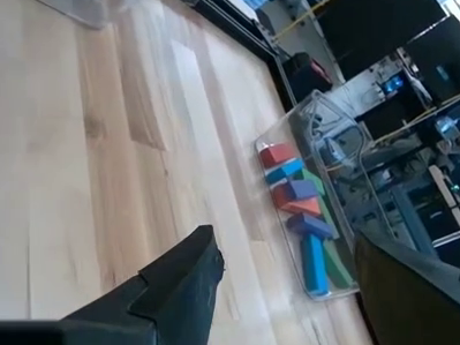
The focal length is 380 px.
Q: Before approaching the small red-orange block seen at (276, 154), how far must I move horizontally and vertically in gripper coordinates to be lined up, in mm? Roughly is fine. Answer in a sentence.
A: Shift 15 mm right and 95 mm down.
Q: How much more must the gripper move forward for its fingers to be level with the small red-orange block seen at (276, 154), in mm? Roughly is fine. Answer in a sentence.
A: I'd say 395 mm.
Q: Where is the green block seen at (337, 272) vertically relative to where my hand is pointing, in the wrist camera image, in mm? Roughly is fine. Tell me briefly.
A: 241 mm down.
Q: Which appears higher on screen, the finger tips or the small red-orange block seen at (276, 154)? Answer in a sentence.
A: In the image, the small red-orange block seen at (276, 154) appears higher than the finger tips.
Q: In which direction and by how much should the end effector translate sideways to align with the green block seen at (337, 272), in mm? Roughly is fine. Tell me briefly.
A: From here, 97 mm right.
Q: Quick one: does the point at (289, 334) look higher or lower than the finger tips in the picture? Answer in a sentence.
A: The point at (289, 334) is lower in the picture.
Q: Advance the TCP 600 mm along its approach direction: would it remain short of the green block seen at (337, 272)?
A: no
